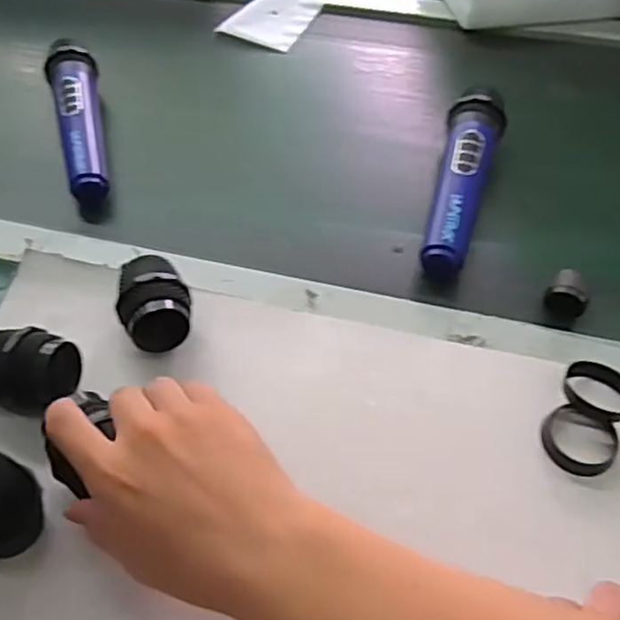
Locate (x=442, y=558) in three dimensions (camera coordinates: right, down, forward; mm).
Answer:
(73, 138, 380)

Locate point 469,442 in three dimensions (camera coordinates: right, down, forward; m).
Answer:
(0.096, 0.081, 0.416)

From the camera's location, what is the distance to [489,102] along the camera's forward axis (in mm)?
574

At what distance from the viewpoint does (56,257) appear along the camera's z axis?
490 millimetres

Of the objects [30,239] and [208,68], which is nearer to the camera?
[30,239]

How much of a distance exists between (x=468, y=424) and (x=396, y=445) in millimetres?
47

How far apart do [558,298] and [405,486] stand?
17.4 cm

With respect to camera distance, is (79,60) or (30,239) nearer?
(30,239)

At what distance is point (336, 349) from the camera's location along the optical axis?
451mm

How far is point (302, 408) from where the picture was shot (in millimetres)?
424

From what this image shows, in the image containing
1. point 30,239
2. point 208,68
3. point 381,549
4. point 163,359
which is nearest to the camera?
point 381,549

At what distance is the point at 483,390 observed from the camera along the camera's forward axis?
43.0 centimetres

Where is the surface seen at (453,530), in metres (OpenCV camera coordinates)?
(0.081, 0.125, 0.389)

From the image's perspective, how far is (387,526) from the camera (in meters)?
0.389

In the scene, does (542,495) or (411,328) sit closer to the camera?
(542,495)

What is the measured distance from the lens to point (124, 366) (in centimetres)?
42.9

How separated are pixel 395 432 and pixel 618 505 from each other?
0.130 m

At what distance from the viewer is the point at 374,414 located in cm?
42.6

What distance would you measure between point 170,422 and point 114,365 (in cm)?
14.7

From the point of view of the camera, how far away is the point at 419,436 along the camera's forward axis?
16.51 inches

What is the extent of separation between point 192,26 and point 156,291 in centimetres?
54.6

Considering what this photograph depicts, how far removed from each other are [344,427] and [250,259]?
23.6 centimetres

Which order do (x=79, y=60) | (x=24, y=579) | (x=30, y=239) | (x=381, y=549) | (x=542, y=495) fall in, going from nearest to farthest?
(x=381, y=549), (x=24, y=579), (x=542, y=495), (x=30, y=239), (x=79, y=60)
